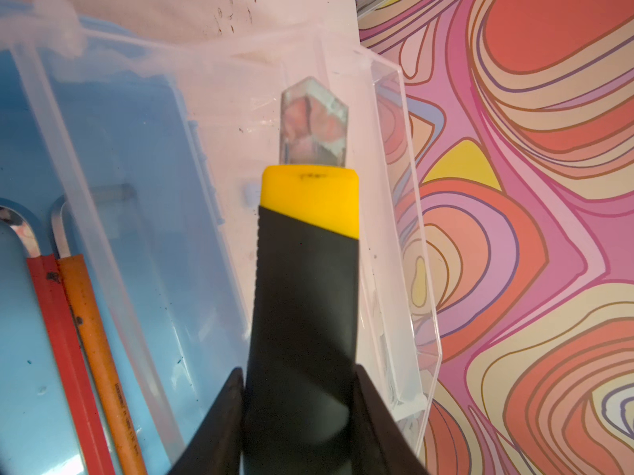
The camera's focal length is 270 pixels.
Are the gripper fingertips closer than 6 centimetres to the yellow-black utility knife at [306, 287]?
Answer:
Yes
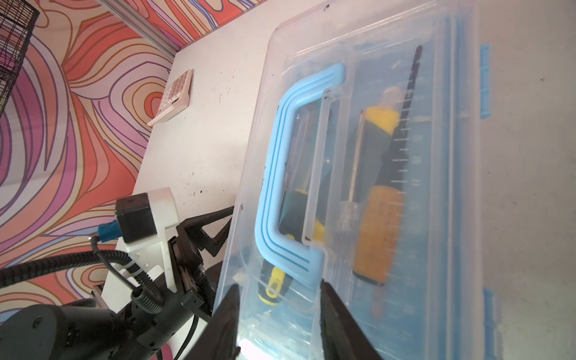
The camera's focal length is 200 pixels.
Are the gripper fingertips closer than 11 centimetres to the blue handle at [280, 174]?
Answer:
Yes
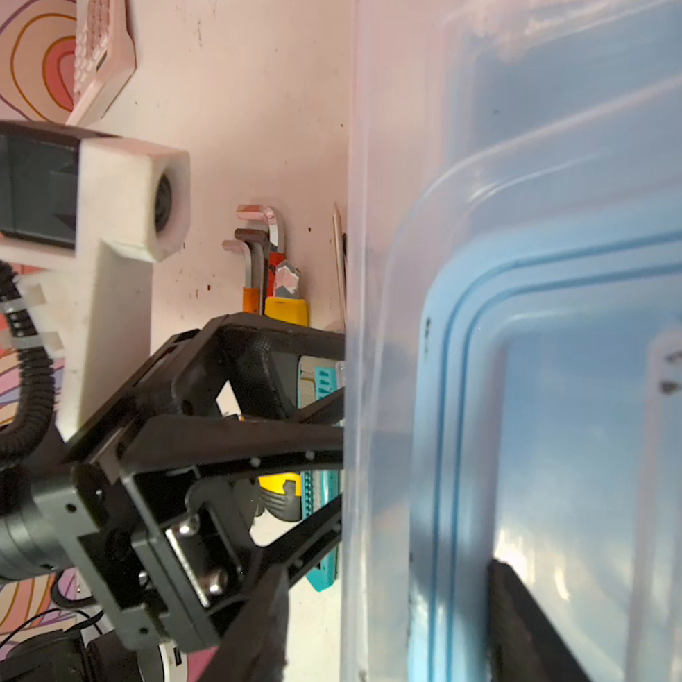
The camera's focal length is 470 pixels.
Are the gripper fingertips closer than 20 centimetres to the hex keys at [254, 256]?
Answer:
No
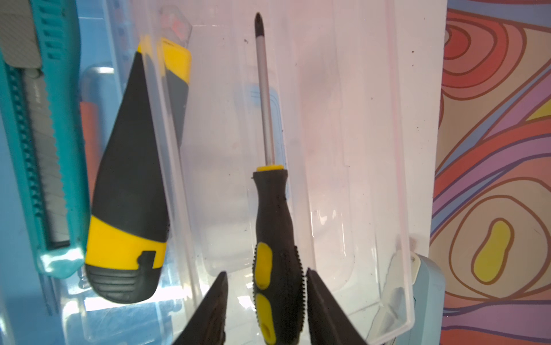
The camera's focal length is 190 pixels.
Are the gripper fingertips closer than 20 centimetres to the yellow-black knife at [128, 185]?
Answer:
Yes
